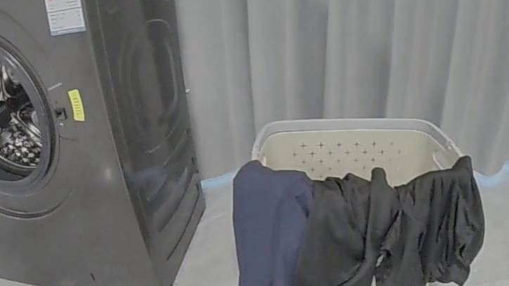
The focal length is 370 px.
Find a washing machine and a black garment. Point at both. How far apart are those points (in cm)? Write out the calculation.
Washing machine: pixel (95, 150), depth ≈ 59.4 cm
Black garment: pixel (409, 235), depth ≈ 58.1 cm
Offset across the image ≈ 55.9 cm
Depth offset = 59.4 - 58.1 = 1.3 cm
Distance = sqrt(offset across the image^2 + depth offset^2) = sqrt(55.9^2 + 1.3^2) = 55.9 cm
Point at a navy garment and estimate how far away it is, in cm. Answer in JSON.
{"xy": [273, 202], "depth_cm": 56.4}
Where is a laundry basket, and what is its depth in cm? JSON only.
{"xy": [325, 145], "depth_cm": 82.4}
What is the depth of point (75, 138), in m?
0.587
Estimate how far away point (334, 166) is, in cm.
85.0
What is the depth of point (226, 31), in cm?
107.2
